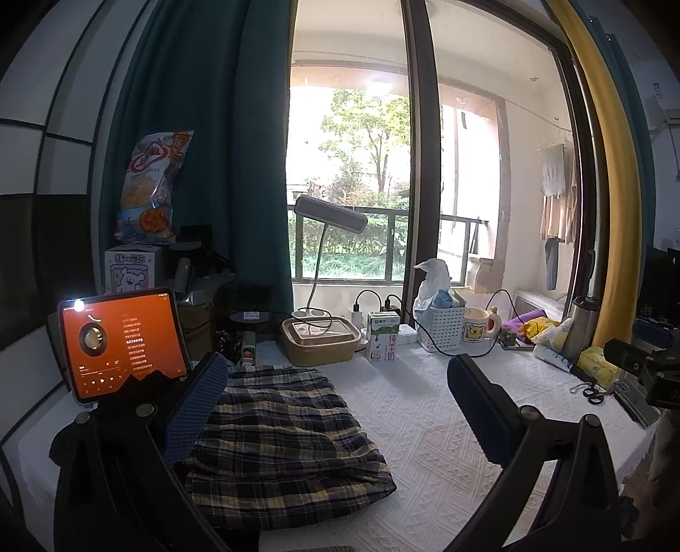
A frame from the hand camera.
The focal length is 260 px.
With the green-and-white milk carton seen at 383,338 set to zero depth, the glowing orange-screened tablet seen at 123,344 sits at -21.6 cm.
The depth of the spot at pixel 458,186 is 216.3 cm.
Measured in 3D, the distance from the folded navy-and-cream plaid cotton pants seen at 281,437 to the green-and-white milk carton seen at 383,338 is 32.5 cm.
